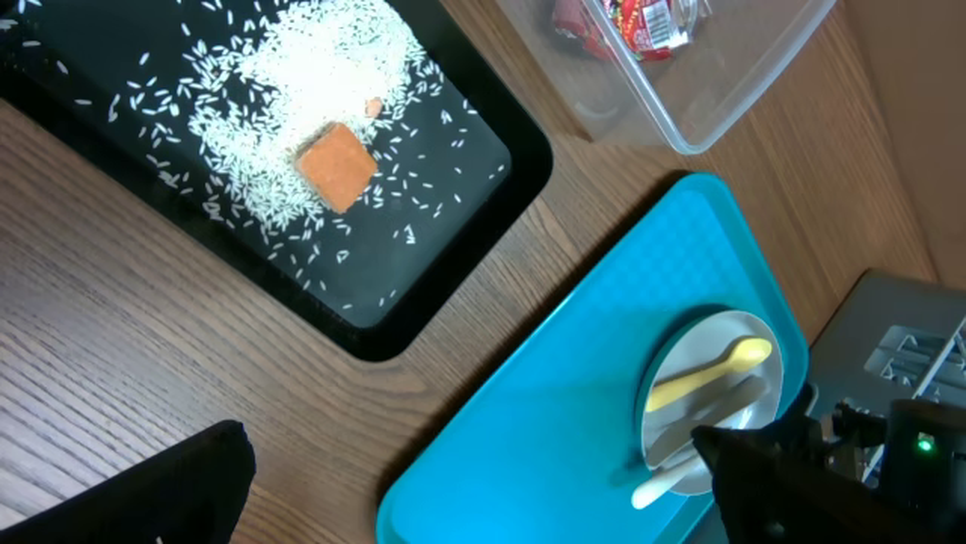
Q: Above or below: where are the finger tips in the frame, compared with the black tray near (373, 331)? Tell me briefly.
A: The finger tips appear below the black tray near (373, 331) in the frame.
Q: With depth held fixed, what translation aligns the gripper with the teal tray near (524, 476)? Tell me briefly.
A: 1.3 inches right and 10.4 inches down, then it's aligned.
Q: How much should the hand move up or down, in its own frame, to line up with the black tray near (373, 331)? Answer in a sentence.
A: In the end effector's frame, the vertical correction needed to align with the black tray near (373, 331) is 4.4 inches down.
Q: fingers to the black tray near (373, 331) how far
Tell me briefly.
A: 9.9 inches.
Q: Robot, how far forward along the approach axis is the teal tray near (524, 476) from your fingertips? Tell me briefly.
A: Approximately 8.8 inches.
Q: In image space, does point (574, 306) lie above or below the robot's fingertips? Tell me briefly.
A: In the photo, point (574, 306) is above the robot's fingertips.
